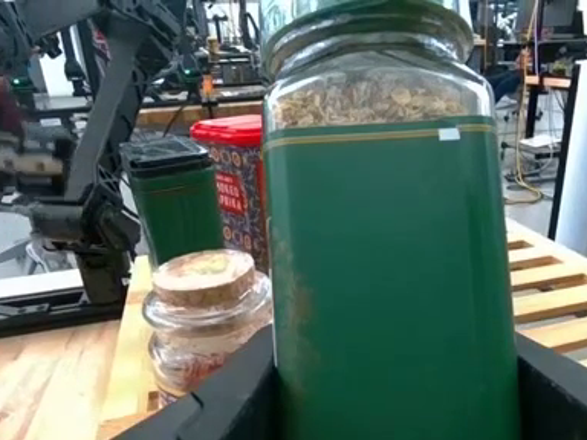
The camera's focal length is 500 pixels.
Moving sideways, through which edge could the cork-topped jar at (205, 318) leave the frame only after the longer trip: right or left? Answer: right
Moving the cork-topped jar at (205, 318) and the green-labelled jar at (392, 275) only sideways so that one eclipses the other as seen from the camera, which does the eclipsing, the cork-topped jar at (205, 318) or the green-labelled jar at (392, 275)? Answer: the green-labelled jar
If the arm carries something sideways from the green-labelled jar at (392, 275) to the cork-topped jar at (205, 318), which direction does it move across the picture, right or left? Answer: left
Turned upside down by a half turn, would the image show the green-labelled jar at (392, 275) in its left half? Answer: yes
